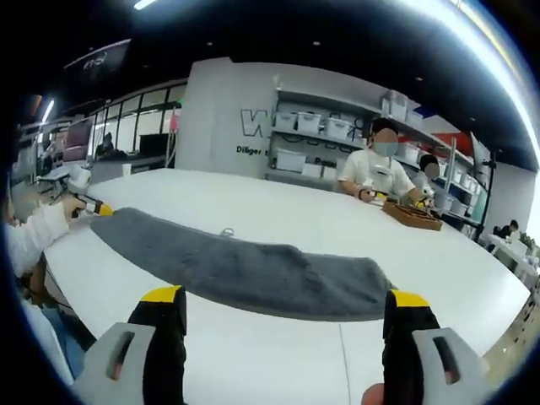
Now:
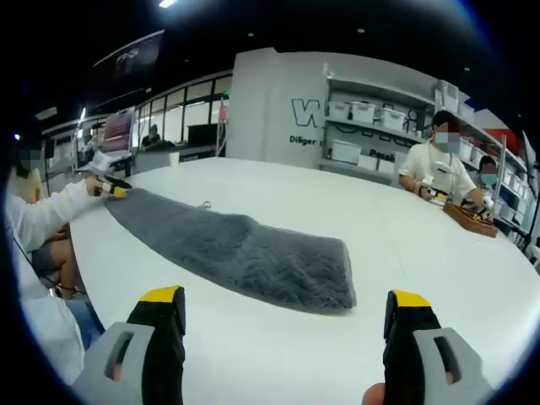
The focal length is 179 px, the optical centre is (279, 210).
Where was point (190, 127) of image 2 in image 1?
[142, 137]
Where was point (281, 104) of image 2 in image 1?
[230, 114]
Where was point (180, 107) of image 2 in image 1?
[134, 115]
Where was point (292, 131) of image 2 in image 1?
[239, 141]
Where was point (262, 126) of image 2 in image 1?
[211, 136]
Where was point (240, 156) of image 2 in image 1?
[191, 167]
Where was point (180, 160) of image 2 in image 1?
[132, 171]
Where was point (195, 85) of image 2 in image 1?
[150, 92]
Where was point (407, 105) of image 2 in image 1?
[354, 114]
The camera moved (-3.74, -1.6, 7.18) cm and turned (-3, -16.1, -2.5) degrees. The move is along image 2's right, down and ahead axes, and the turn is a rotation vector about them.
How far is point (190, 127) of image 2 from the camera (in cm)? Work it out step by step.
Same point in image 1: (142, 137)
Lens distortion: too large to triangulate
Depth ≈ 345.3 cm
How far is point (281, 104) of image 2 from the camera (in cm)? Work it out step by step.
Same point in image 1: (230, 114)
Lens distortion: too large to triangulate
Depth ≈ 258.1 cm
